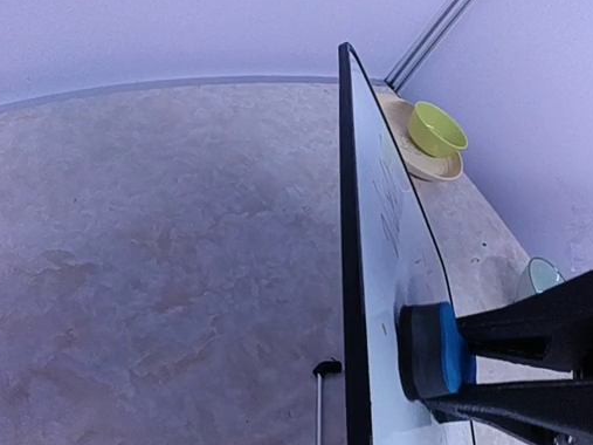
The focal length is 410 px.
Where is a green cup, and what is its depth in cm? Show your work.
Position in the image: (434, 130)
Endpoints: (413, 110), (455, 153)
Size in the image = √((455 − 413)² + (153 − 110)²) = 60 px
Real size ≈ 9.8 cm
Depth = focal length × real size ÷ size in the image = 410 × 9.8 ÷ 60 = 67.0 cm
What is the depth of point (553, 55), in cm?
61.3
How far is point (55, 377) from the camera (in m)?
0.232
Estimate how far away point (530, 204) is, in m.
0.746
